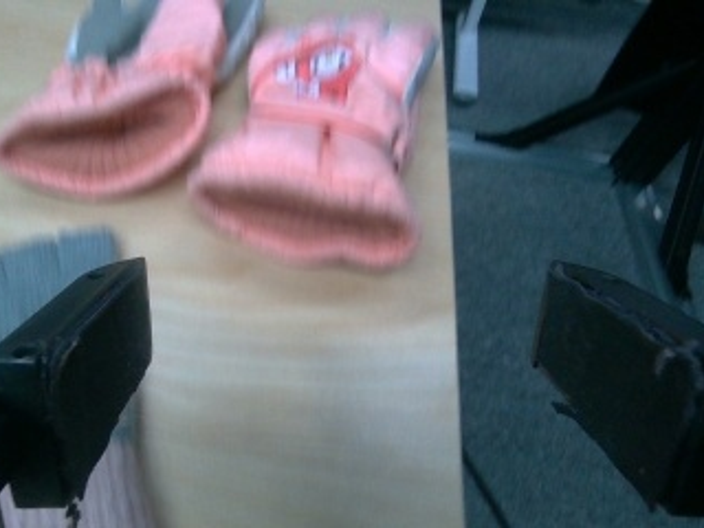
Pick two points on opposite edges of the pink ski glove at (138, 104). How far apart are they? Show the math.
True size ≈ 12.8 cm
Edge pixels: (24, 179), (222, 49)
Size in pixels = sqrt((222 - 24)^2 + (179 - 49)^2) = 237 px
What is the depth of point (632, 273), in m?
1.02
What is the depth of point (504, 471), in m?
0.76
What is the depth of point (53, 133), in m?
0.22
